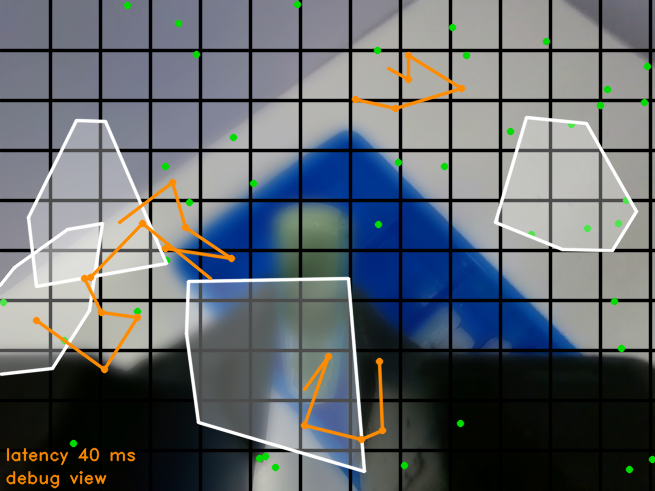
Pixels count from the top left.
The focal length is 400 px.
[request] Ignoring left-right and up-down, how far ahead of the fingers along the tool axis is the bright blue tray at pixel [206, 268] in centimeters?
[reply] 13.2
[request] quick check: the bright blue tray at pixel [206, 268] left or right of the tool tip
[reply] left
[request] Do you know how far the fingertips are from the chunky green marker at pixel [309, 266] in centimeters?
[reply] 1.6
